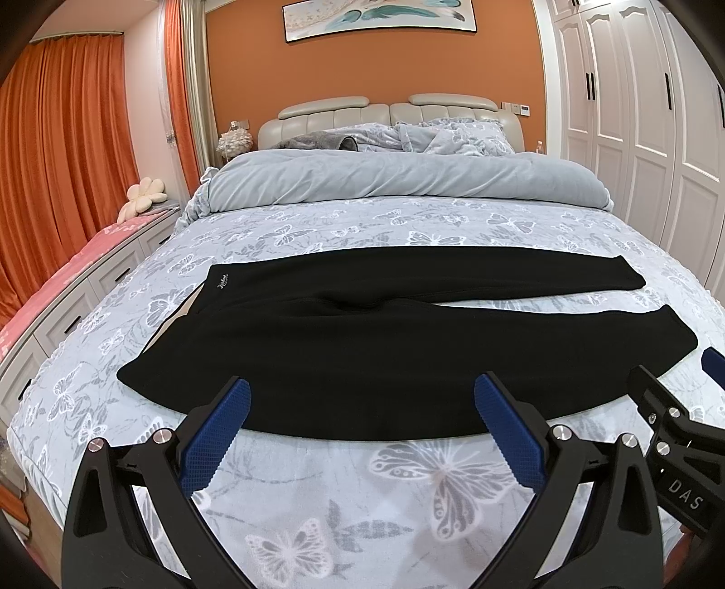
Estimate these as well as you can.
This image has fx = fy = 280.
- Compute the depth of the point at 442,269 in camera coordinates. (in inches) Leave out the unit.
= 17.1
- Depth order question: does the point at 316,107 come after the point at 129,238 going away from the camera?
= yes
- How far back from the lens is the point at 391,101? (in inches) Leave out the unit.
= 65.3
- Distance from camera: which is greater, the point at 202,222 or the point at 357,327?
= point at 202,222
- What's the distance between the point at 391,101 and the point at 383,173? (in inches) Leave out the unit.
= 48.9
- What's the distance between the point at 202,222 and the point at 316,107? (in inches) Leave out the unit.
= 48.3
- The point at 383,173 — depth? (in inches) Leave out the unit.
= 35.6
